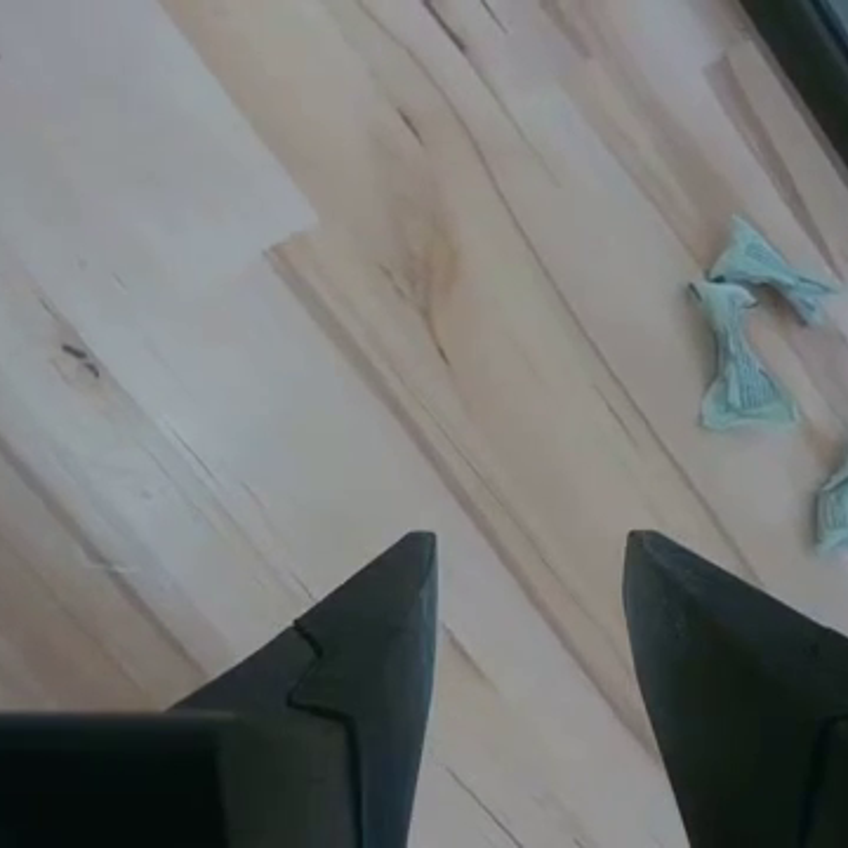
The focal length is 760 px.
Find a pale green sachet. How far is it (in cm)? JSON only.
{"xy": [747, 401], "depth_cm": 26.1}
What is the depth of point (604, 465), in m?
0.236
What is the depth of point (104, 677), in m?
0.164
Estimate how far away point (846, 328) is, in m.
0.306
